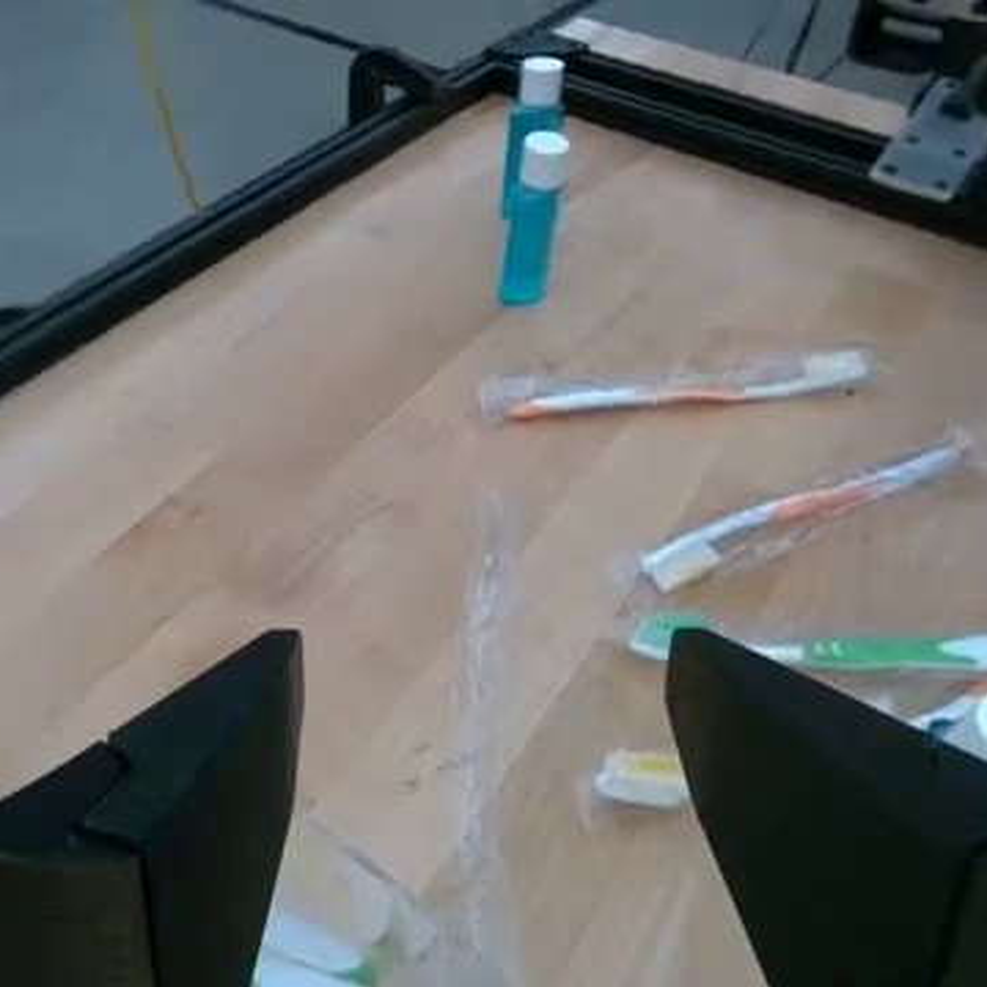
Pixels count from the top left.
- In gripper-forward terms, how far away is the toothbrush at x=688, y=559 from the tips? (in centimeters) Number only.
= 25.1
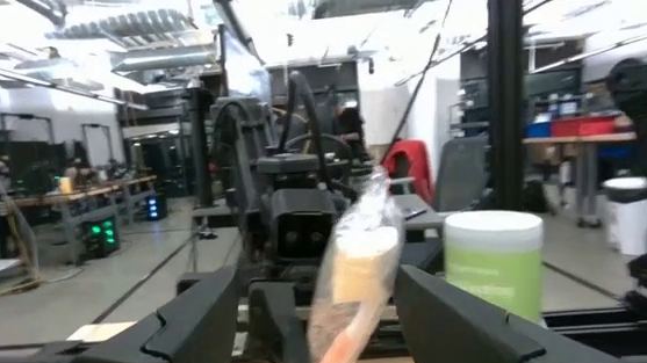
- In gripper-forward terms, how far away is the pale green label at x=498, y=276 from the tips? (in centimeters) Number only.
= 28.1
